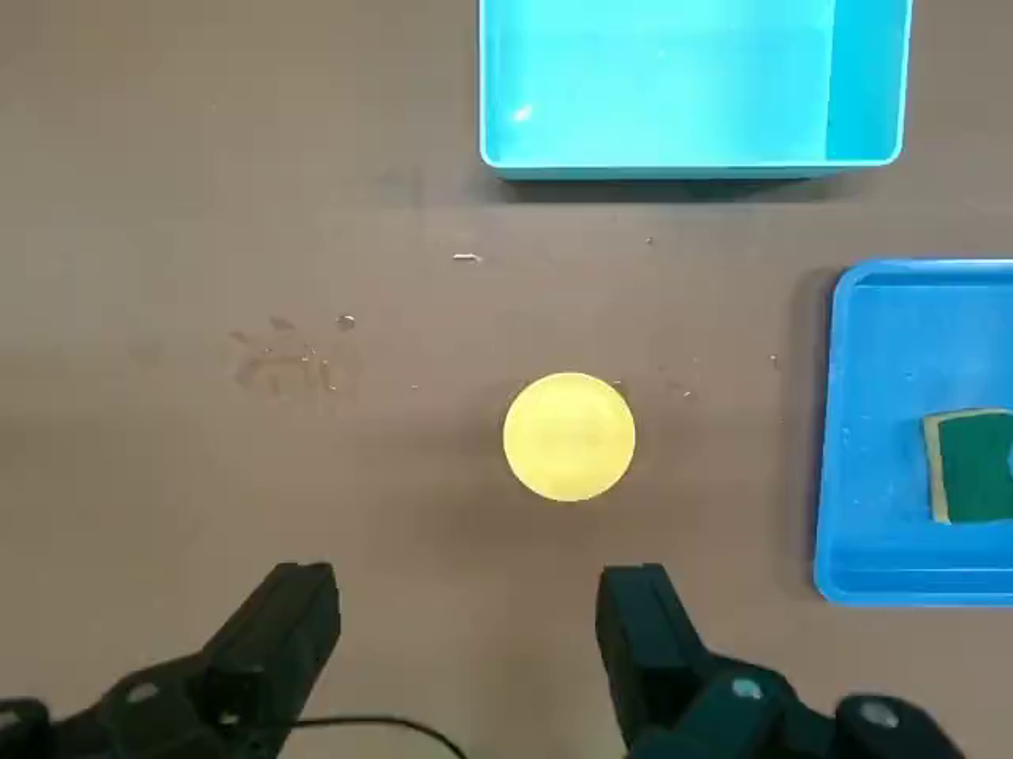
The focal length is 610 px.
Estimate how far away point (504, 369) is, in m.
0.591
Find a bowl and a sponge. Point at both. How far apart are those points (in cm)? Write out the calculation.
Bowl: pixel (570, 437), depth ≈ 56.0 cm
Sponge: pixel (969, 465), depth ≈ 56.5 cm
Gap across the image ≈ 37.4 cm
Depth gap = 56.5 - 56.0 = 0.5 cm
Straight-line distance = sqrt(gap across the image^2 + depth gap^2) = sqrt(37.4^2 + 0.5^2) = 37.4 cm
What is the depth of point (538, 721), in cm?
64.4
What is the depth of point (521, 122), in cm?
55.9
